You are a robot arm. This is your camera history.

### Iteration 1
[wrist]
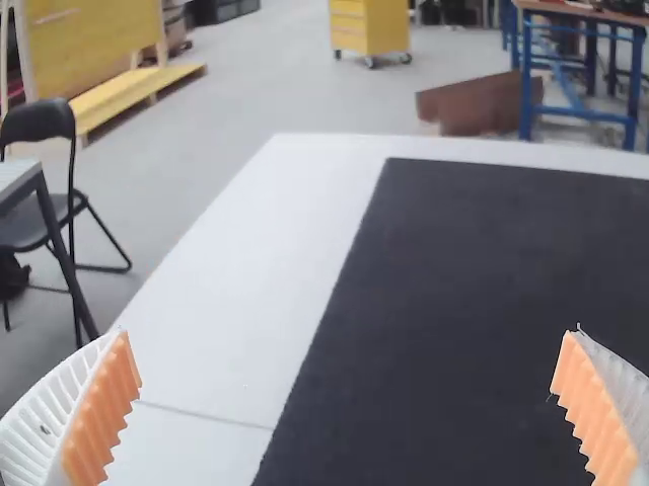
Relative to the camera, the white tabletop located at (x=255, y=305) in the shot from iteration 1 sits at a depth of 0.66 m.

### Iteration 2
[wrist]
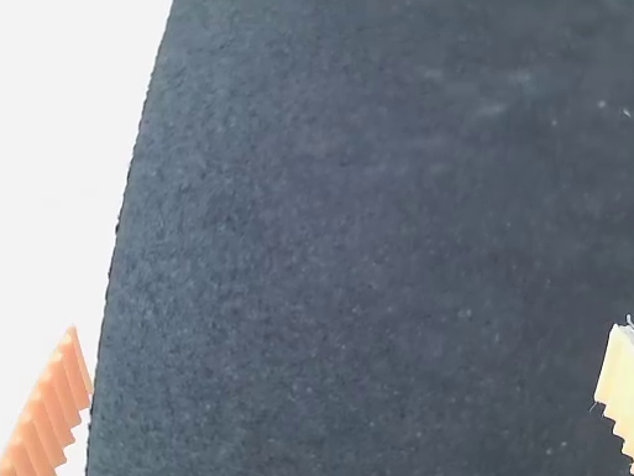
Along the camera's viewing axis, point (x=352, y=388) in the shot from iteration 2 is 0.33 m out.
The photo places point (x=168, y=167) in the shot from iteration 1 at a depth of 3.12 m.
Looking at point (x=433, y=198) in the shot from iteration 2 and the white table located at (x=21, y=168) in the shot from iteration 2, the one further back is the white table located at (x=21, y=168) in the shot from iteration 2.
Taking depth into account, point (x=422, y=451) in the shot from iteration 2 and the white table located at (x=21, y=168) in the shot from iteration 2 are 0.33 m apart.
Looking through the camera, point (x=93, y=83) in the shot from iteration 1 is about 4.41 m away.
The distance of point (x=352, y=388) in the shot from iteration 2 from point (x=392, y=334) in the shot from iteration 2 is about 0.03 m.
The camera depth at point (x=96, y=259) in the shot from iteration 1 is 2.26 m.
